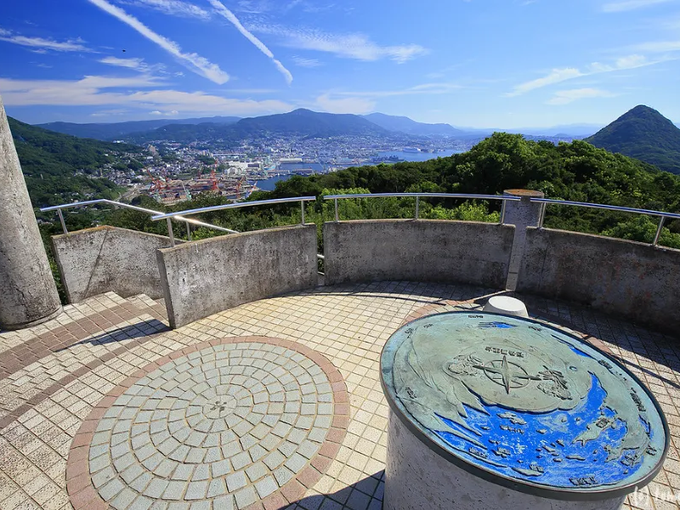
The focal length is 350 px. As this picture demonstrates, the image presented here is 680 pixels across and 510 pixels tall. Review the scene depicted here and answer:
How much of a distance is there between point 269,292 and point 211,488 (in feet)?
11.3

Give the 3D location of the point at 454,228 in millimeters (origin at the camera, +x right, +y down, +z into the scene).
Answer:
(1946, -459, 6118)

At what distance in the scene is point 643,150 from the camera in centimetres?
7805

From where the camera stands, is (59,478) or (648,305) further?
(648,305)

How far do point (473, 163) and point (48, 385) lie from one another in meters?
24.2

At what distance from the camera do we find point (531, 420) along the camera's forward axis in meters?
2.02

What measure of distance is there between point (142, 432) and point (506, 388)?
3.25m

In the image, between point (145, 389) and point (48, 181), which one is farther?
point (48, 181)

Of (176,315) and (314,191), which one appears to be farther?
(314,191)

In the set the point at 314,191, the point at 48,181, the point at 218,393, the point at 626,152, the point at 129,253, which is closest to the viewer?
the point at 218,393

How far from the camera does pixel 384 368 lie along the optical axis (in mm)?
2484

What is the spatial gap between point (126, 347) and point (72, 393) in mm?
884

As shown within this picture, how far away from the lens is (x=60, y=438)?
10.9ft

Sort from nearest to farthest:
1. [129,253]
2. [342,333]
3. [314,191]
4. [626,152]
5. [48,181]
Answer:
1. [342,333]
2. [129,253]
3. [314,191]
4. [48,181]
5. [626,152]

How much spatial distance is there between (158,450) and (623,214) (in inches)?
831

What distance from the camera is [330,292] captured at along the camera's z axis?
243 inches

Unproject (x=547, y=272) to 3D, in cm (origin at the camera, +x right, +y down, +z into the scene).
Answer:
(328, 27, 570)

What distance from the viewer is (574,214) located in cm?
1664

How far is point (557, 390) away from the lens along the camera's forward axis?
2235mm

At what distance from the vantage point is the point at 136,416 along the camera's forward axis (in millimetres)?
3537

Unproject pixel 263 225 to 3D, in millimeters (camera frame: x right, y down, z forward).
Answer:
(-2530, -974, 11693)

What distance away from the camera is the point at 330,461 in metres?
3.09

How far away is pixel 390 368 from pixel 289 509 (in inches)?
54.2
